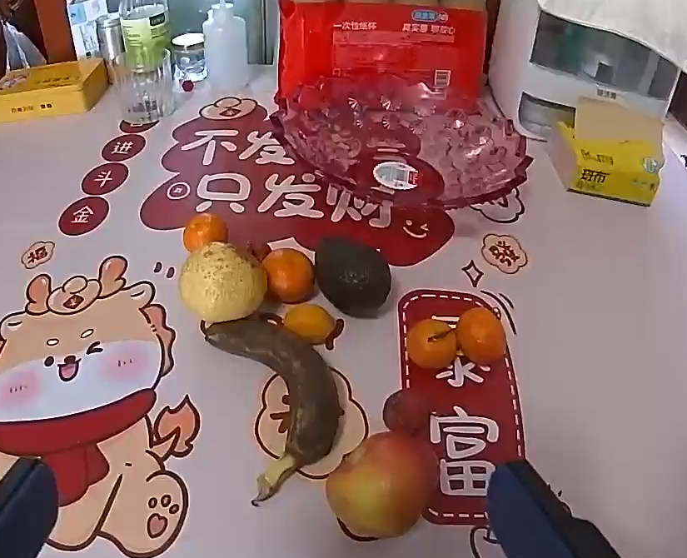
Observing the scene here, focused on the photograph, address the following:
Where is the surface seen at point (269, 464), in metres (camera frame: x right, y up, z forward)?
(-0.049, -0.126, 0.330)

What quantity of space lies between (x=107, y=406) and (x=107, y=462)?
4.8 centimetres

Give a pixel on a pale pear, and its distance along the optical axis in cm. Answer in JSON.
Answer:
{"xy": [223, 277], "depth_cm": 36.1}

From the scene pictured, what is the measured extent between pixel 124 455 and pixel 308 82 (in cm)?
45.3

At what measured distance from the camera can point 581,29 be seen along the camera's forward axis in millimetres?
549

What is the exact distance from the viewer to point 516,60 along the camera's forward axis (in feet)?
2.00

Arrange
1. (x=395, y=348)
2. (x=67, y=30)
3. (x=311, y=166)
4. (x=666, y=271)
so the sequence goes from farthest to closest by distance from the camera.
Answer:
(x=67, y=30), (x=666, y=271), (x=311, y=166), (x=395, y=348)

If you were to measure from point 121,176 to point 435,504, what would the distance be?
1.548 feet

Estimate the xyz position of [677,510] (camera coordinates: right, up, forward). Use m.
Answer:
(0.282, -0.177, 0.322)

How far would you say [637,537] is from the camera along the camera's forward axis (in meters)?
0.31

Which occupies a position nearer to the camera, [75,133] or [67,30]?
[75,133]

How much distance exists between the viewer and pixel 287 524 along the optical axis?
30.2 cm

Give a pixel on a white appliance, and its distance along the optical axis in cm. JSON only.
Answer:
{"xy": [595, 29], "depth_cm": 54.7}

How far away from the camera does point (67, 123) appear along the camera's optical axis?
628mm

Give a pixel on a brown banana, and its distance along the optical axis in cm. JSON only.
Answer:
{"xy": [298, 398], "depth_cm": 34.1}

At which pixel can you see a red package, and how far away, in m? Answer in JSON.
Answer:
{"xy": [380, 37], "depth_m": 0.600}

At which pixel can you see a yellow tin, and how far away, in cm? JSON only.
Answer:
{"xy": [46, 90], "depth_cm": 61.6}

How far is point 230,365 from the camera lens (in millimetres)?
383

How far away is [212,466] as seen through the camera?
323 millimetres

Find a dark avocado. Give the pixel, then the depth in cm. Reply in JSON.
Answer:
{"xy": [350, 277], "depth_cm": 39.4}

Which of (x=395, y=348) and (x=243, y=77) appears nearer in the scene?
(x=395, y=348)

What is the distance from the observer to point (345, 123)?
23.75 inches

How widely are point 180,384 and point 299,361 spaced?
94 millimetres
